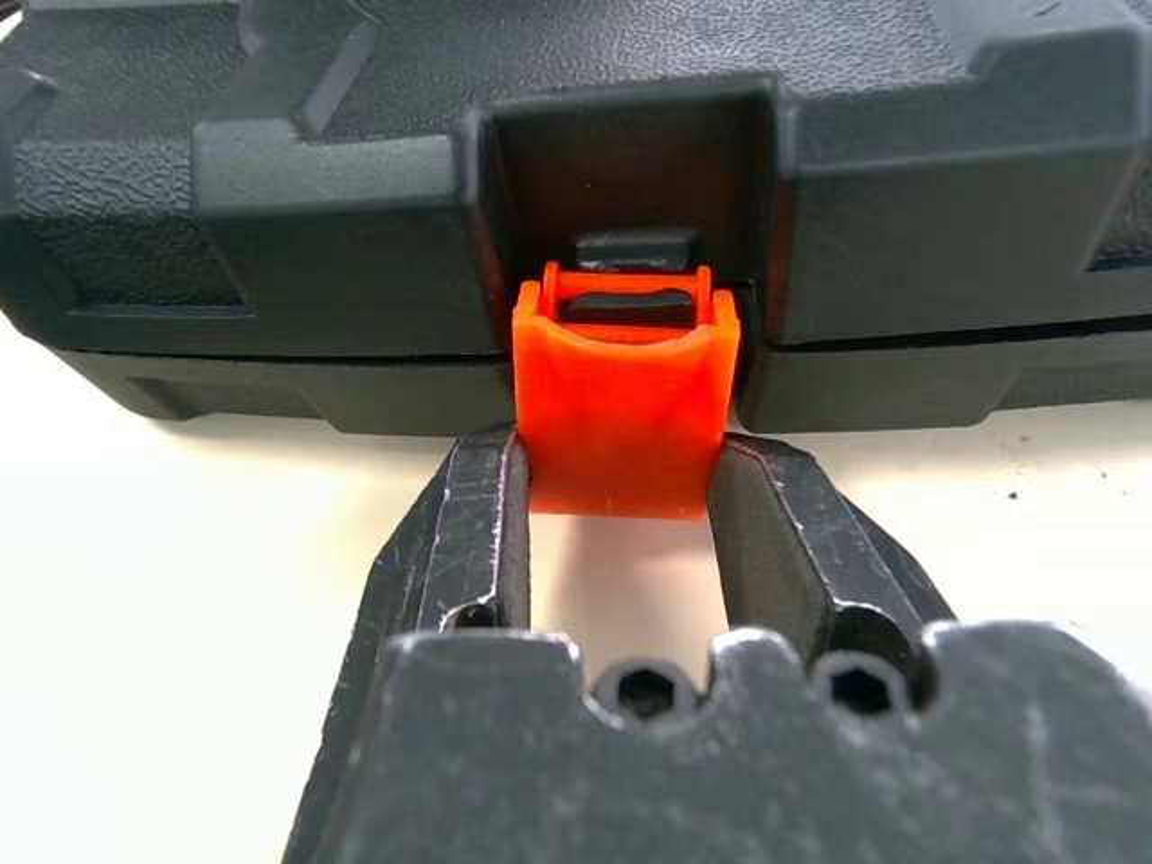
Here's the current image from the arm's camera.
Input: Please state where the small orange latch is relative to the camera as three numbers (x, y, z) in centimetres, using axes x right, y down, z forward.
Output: (0.7, -0.3, 9.1)
